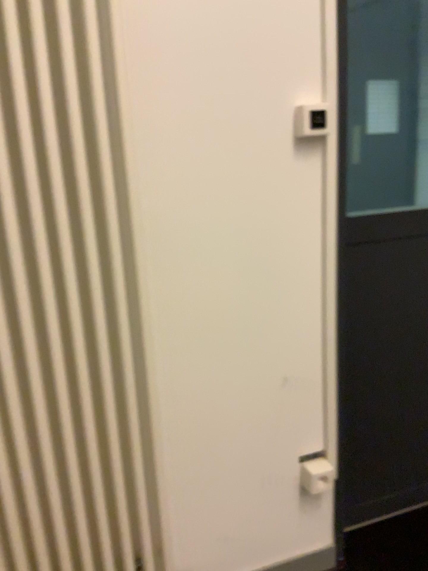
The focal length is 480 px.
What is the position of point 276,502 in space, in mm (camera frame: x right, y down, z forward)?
(179, 628, 1367)

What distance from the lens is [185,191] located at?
1100 millimetres

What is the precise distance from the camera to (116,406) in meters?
1.12

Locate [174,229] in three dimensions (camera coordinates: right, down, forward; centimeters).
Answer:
(-9, -11, 111)

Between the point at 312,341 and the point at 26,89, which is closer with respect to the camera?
the point at 26,89

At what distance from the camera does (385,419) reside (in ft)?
5.17

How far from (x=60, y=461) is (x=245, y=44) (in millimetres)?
1013

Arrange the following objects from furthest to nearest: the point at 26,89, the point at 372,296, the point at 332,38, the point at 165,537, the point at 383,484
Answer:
1. the point at 383,484
2. the point at 372,296
3. the point at 165,537
4. the point at 332,38
5. the point at 26,89

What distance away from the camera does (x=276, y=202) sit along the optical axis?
3.87 feet

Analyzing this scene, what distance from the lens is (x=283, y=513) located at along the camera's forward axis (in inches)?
54.4

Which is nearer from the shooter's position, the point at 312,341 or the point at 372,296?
the point at 312,341

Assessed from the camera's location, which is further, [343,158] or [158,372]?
[343,158]

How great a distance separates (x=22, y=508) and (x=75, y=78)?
0.92 meters

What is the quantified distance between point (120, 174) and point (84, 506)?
73 centimetres

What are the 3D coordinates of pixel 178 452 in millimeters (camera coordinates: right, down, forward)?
(-88, 441, 1231)

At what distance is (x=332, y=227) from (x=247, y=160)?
30cm

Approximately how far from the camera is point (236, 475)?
4.28 ft

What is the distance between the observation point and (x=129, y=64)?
3.28 feet

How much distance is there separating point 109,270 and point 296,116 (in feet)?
1.84

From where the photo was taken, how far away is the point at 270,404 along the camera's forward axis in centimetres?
129

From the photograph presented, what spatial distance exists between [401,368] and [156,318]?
0.85 metres

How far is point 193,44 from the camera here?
104 cm

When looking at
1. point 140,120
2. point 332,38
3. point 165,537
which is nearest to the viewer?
point 140,120
